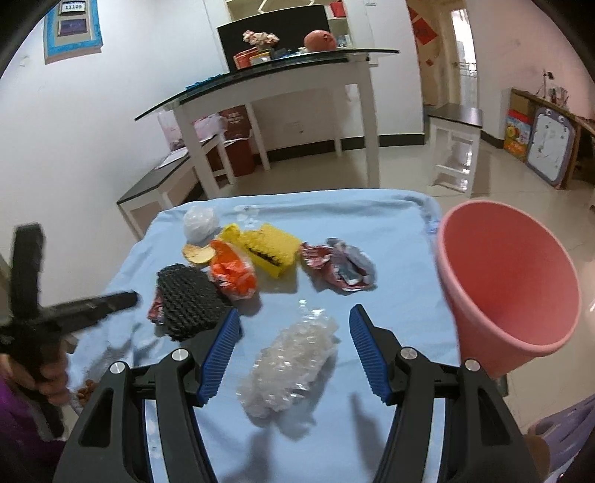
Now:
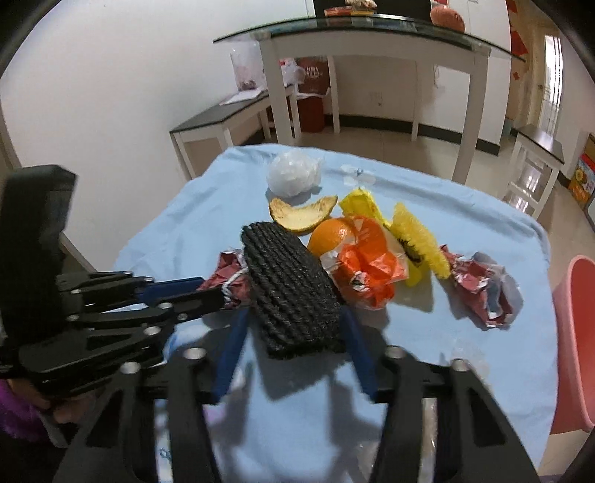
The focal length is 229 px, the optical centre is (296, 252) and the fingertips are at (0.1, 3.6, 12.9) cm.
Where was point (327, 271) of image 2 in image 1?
[213, 281]
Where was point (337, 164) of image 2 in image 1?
[232, 206]
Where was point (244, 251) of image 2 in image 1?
[159, 286]
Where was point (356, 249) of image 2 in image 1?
[218, 262]
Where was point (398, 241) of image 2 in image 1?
[249, 250]
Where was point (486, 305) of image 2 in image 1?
[339, 276]
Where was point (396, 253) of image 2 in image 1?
[243, 257]
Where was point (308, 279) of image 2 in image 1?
[195, 291]
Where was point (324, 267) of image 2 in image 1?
[211, 279]
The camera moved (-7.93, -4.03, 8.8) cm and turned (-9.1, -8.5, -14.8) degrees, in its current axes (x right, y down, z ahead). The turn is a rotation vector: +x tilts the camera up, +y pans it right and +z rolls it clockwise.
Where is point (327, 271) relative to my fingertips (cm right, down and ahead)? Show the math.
Same point in image 1: (213, 281)
Lens distortion: too large to triangulate
Estimated depth ≈ 16.2 cm
Right of the camera = (x - centre x) * depth / focal length = (327 - 296) * 16.2 / 229 = 2.2 cm
Down from the camera = (y - centre y) * depth / focal length = (271 - 252) * 16.2 / 229 = 1.3 cm
Offset = (right, down, depth) - fingertips = (2.2, 1.3, 16.2) - (0.1, 3.6, 12.9) = (2.1, -2.3, 3.3) cm
If I closed now, would that point be between the fingertips? no
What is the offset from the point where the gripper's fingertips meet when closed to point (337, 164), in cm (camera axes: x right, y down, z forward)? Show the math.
Same point in image 1: (232, 206)
Lens distortion: too large to triangulate
Estimated depth ≈ 29.0 cm
Right of the camera ≈ 5.7 cm
Down from the camera ≈ -11.9 cm
Offset = (right, down, depth) - fingertips = (5.7, -11.9, 29.0) - (0.1, 3.6, 12.9) = (5.6, -15.5, 16.1) cm
If I closed now, would that point be between the fingertips? no
